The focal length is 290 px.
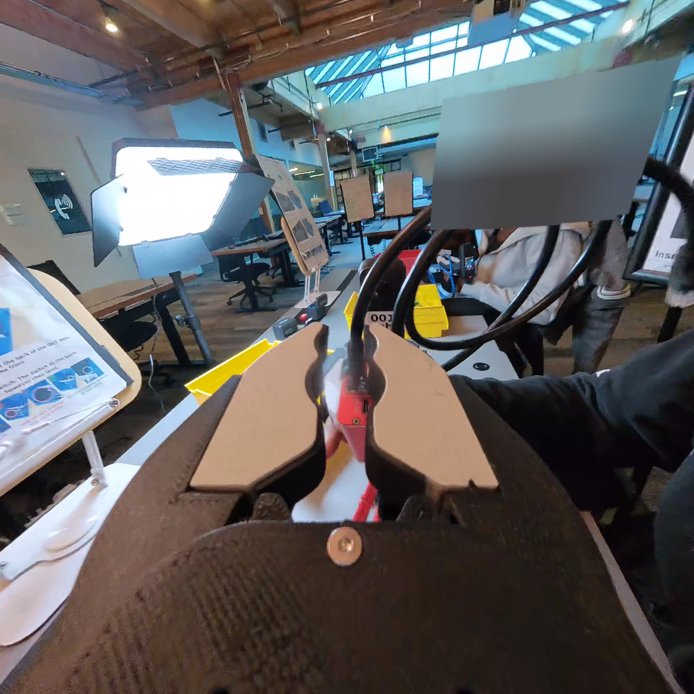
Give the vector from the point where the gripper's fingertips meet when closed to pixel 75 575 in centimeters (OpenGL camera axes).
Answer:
(-34.3, -29.7, -22.4)

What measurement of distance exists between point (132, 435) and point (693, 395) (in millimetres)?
2279

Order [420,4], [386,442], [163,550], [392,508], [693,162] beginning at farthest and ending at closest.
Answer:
[420,4] > [693,162] > [392,508] > [386,442] > [163,550]

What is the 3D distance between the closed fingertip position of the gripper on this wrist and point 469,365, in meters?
0.589

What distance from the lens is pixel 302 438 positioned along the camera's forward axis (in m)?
0.073

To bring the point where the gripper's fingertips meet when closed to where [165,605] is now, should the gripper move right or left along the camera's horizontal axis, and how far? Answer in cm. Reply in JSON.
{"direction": "left", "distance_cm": 2.7}

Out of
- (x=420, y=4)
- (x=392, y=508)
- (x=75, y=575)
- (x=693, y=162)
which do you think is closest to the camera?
(x=392, y=508)

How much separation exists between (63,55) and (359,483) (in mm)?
6435

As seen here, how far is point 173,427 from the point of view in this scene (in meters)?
0.615

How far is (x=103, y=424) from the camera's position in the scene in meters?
1.923

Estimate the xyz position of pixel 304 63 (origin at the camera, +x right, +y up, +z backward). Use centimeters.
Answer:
(-61.3, 412.3, -423.9)

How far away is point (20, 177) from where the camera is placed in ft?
11.582

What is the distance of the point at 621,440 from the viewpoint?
0.343 metres

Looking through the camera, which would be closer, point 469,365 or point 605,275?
point 469,365

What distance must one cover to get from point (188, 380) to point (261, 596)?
2615 mm

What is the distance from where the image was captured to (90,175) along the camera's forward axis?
4257 mm

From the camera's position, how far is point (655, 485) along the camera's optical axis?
1034mm

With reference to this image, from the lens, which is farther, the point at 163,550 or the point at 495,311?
the point at 495,311

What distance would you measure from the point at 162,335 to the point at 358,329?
3736 mm

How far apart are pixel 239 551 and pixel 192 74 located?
21.579 ft

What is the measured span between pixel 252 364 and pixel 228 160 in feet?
1.937

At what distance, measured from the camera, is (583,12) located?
4197 millimetres

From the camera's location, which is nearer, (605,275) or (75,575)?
(75,575)

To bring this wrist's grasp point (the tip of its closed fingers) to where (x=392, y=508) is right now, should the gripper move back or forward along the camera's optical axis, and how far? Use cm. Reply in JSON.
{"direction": "forward", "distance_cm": 17.5}

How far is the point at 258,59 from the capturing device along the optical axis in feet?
14.205

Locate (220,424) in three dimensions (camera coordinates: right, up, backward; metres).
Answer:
(-0.033, -0.021, -0.077)

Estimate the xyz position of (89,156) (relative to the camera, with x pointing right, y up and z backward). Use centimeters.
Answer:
(-374.4, 276.3, -422.7)
